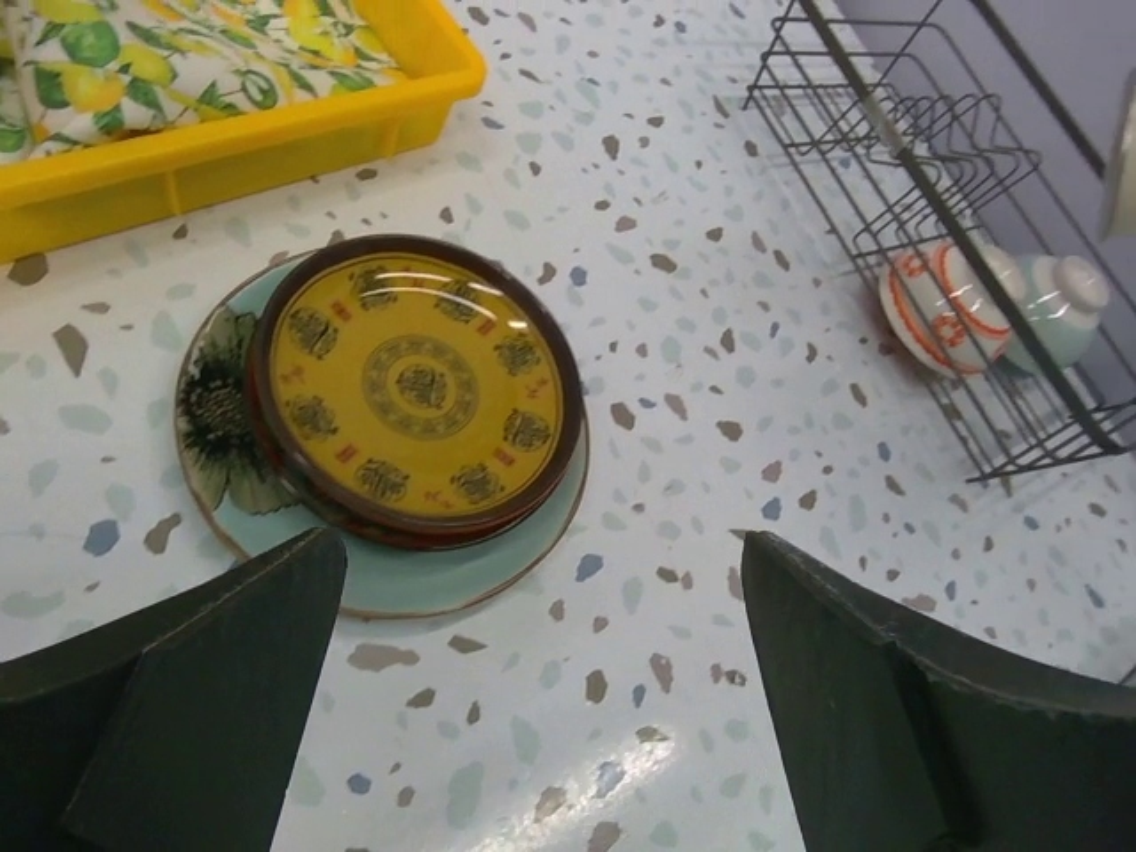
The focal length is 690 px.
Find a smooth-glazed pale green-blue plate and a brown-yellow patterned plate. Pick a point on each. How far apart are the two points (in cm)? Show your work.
Smooth-glazed pale green-blue plate: pixel (254, 515), depth ≈ 30.1 cm
Brown-yellow patterned plate: pixel (416, 394), depth ≈ 32.2 cm
Offset in the image plane ≈ 8.5 cm
Depth offset = 32.2 - 30.1 = 2.1 cm
Straight-line distance = √(offset in the image plane² + depth offset²) = √(8.5² + 2.1²) = 8.8 cm
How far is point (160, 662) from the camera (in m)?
0.082
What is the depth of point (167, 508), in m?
0.301
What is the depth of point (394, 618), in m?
0.299
